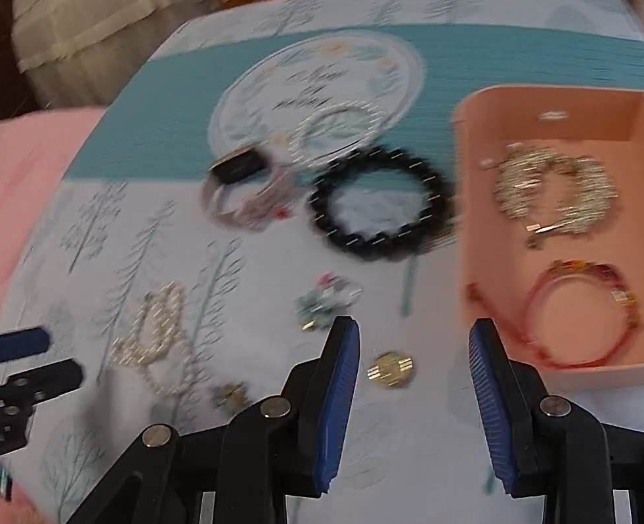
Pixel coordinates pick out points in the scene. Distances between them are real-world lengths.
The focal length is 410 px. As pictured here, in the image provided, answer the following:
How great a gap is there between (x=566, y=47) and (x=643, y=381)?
0.313 metres

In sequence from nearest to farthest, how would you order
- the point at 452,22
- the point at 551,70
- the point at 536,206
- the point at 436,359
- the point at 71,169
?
the point at 436,359
the point at 536,206
the point at 551,70
the point at 452,22
the point at 71,169

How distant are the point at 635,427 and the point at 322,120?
0.309m

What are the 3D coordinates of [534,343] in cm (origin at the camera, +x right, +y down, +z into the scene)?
(10.7, 4.4, 18.4)

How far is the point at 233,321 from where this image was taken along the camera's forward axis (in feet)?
0.823

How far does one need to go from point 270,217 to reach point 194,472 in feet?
0.725

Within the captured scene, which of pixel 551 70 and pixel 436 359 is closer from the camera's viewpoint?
pixel 436 359

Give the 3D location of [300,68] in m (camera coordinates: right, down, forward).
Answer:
(-0.028, -0.192, 0.375)

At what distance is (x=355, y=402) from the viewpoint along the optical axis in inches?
7.95

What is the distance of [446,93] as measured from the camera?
0.295 metres

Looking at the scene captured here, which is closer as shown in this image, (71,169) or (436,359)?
(436,359)

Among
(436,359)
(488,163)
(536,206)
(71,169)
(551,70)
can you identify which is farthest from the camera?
(71,169)

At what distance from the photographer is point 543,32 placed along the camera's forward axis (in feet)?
1.009

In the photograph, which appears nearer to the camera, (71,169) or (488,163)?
(488,163)

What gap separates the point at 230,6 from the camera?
1092 mm

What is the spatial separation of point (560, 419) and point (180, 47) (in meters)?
0.631

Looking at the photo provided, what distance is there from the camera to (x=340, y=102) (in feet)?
1.068

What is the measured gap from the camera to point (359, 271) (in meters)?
0.239

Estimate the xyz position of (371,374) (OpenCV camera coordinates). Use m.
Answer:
(0.025, 0.059, 0.206)

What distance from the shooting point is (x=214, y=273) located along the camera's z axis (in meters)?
0.274

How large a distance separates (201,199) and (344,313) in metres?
0.162

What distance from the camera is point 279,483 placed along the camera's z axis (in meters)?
0.067

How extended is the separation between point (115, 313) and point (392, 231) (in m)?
0.223
